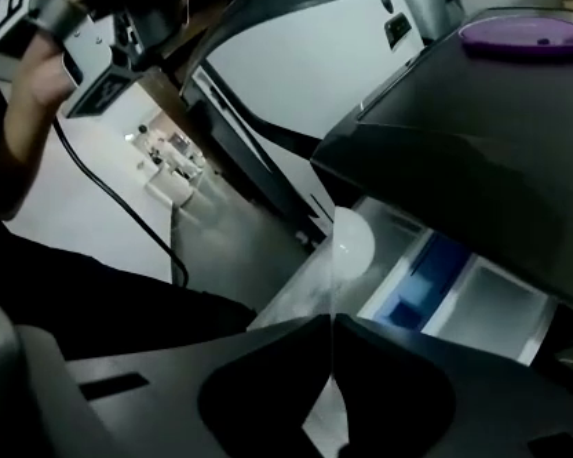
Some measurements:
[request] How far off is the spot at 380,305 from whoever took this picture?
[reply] 125 millimeters.
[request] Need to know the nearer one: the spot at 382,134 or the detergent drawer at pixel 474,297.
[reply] The detergent drawer at pixel 474,297.
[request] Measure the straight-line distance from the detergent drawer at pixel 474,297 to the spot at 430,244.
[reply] 46 millimeters.
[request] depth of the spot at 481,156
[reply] 77 millimeters.
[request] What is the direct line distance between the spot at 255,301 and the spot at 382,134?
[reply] 1318 millimeters.
